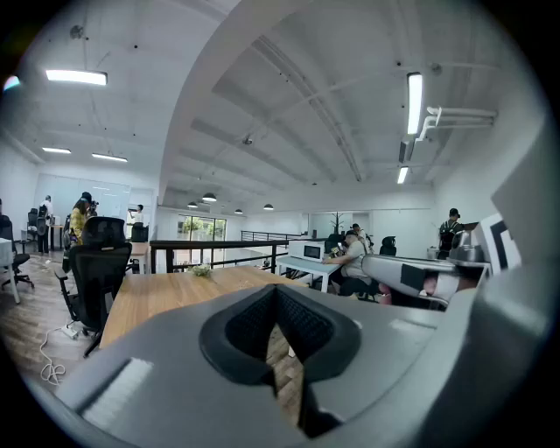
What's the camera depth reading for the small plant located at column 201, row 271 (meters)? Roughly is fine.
1.0
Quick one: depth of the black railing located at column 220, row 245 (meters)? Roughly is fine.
1.4
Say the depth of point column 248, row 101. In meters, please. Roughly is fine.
2.1
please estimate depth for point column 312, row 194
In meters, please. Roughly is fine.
6.5
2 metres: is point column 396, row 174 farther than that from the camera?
Yes.
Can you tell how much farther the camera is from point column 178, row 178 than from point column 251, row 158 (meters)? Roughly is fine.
0.7
